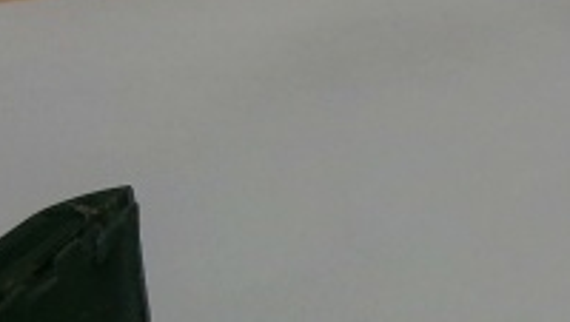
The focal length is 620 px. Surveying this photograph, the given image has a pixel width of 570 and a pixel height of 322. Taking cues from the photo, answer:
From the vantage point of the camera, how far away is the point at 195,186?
0.840 feet

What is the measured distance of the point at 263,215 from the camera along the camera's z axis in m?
0.240

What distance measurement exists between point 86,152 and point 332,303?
133 mm

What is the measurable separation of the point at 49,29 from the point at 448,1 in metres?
0.230

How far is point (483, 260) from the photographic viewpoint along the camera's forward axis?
212mm

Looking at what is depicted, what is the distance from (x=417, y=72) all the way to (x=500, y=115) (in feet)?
0.170

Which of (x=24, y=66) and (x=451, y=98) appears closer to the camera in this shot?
(x=451, y=98)

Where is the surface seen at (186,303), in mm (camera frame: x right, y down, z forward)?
(-31, 47, 210)

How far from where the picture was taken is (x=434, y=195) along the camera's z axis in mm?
241

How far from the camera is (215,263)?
0.222 meters

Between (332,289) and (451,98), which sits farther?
(451,98)

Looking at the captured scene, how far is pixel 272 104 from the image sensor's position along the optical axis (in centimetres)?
29.9

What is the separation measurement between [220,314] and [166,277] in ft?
0.086

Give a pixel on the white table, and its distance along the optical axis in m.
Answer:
(386, 135), 0.273 m

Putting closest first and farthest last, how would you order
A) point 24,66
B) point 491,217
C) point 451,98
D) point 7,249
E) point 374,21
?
point 7,249 < point 491,217 < point 451,98 < point 24,66 < point 374,21

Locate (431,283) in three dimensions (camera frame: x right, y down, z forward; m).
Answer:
(0.050, 0.042, 0.206)

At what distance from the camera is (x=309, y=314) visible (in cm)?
20.1

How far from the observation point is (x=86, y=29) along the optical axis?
0.368 metres
